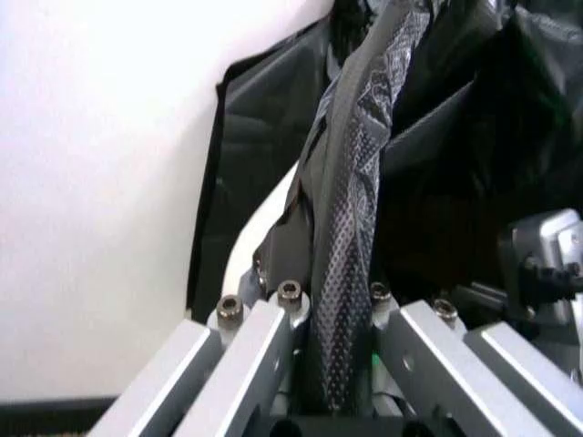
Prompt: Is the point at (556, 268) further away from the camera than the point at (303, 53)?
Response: no

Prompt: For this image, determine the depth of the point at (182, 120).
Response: 15.5 inches

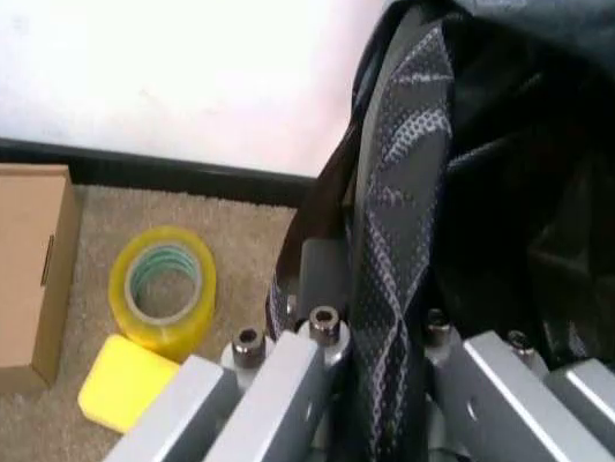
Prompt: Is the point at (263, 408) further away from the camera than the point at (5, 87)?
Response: no

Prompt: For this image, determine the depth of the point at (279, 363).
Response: 3.1 inches

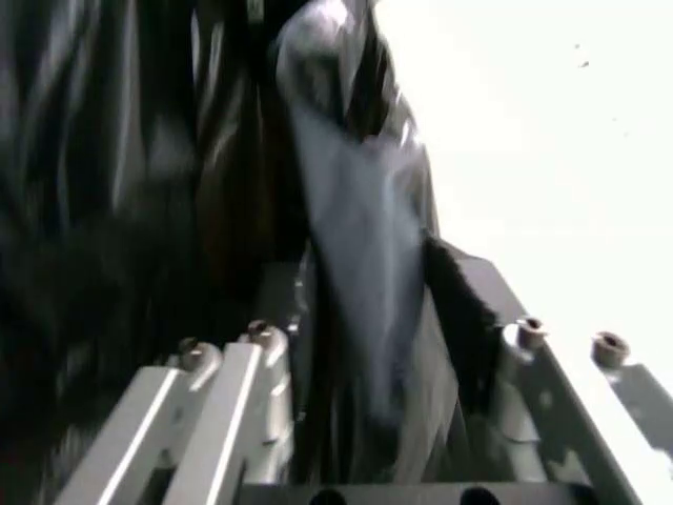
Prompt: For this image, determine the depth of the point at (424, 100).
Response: 20.0 inches

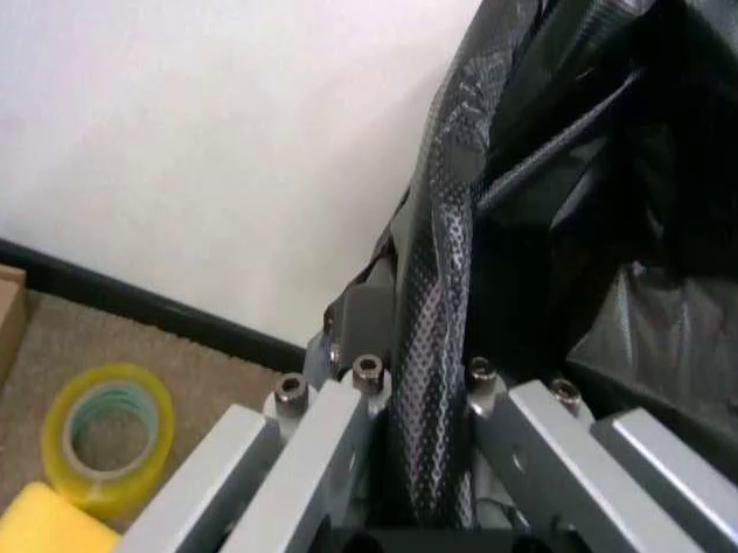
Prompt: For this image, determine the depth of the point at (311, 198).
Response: 17.7 inches

